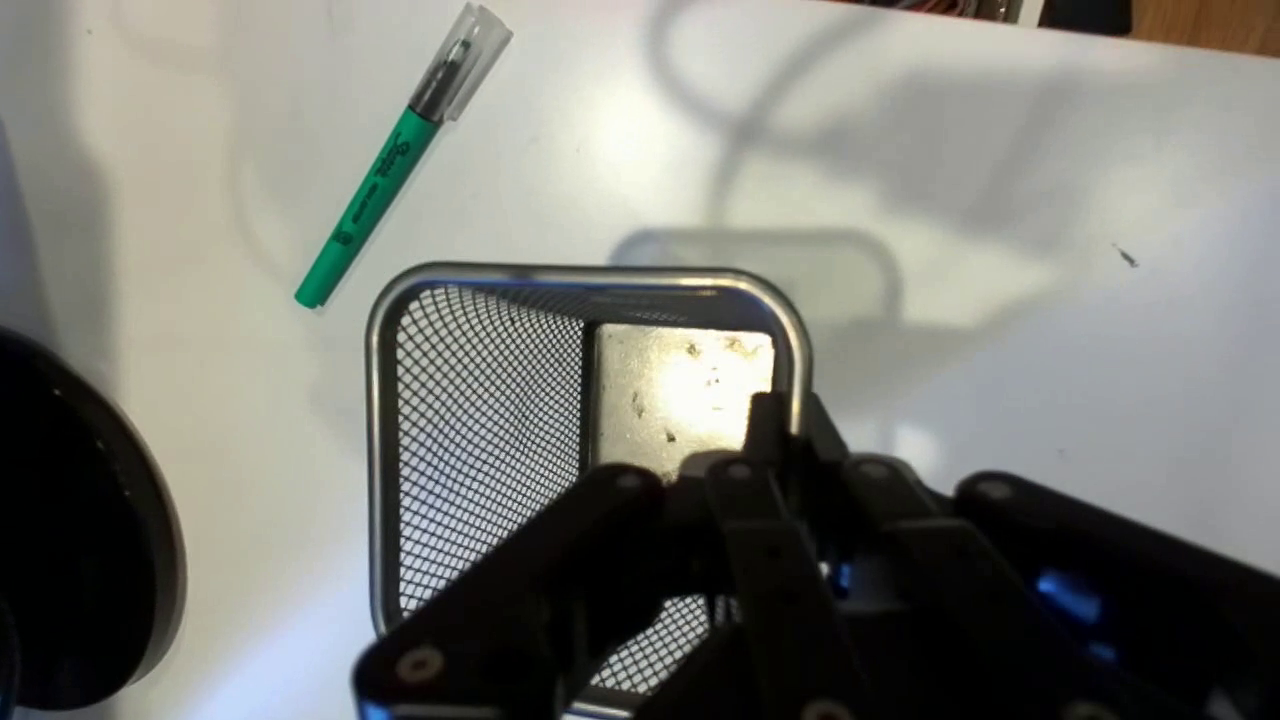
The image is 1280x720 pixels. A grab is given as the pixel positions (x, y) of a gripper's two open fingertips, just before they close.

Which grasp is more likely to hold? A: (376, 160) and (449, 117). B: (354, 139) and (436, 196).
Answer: B

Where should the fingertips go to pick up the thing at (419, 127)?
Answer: [[349, 161], [416, 214]]

